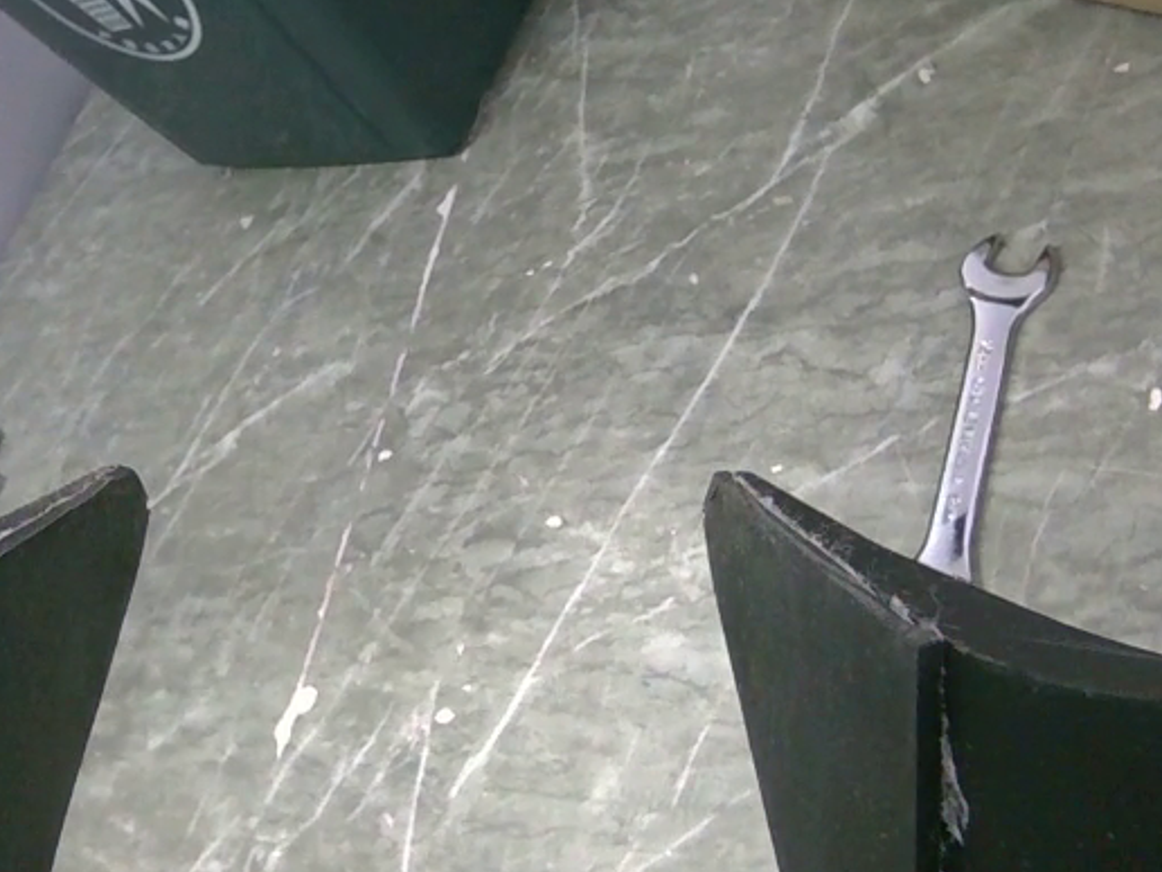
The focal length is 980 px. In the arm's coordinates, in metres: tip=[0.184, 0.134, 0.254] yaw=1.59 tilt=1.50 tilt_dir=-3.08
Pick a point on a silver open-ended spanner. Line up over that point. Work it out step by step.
Silver open-ended spanner: at (980, 408)
Where the gripper would land: (845, 795)
Offset right in the image ≈ 0.077 m
Offset up in the image ≈ 0.126 m
Image right, in the arm's axes = (cos(yaw), sin(yaw)) = (cos(1.59), sin(1.59)) = (-0.019, 1.000)
Image up, in the arm's axes = (-sin(yaw), cos(yaw)) = (-1.000, -0.019)
Move = offset right × image right + offset up × image up = 0.077 × (-0.019, 1.000) + 0.126 × (-1.000, -0.019) = (-0.127, 0.075) m
Goal = tip + move = (0.184, 0.134) + (-0.127, 0.075) = (0.057, 0.209) m
Length of the move = √((-0.127)² + 0.075²) = 0.147 m
Already lined up (within 0.02 m)? 0.147 ≥ 0.02, so no
